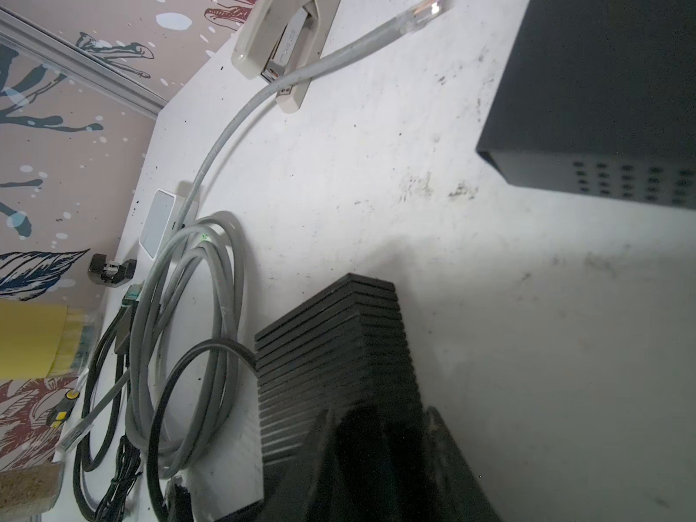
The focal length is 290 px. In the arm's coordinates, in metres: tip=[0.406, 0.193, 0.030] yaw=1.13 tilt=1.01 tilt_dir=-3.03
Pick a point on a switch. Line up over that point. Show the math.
Switch: at (337, 353)
Going straight down, the gripper lands at: (375, 423)
Error right in the picture ≈ -0.014 m
Error up in the picture ≈ 0.020 m
Picture right, in the arm's axes = (cos(yaw), sin(yaw)) = (cos(1.13), sin(1.13)) = (0.427, 0.904)
Picture up, in the arm's axes = (-sin(yaw), cos(yaw)) = (-0.904, 0.427)
Move = error right × picture right + error up × picture up = -0.014 × (0.427, 0.904) + 0.020 × (-0.904, 0.427) = (-0.024, -0.004) m
Goal = tip + move = (0.406, 0.193) + (-0.024, -0.004) = (0.382, 0.189) m
Distance to move = √((-0.024)² + (-0.004)²) = 0.024 m
Lined up to begin with (within 0.02 m)? 0.024 ≥ 0.02, so no
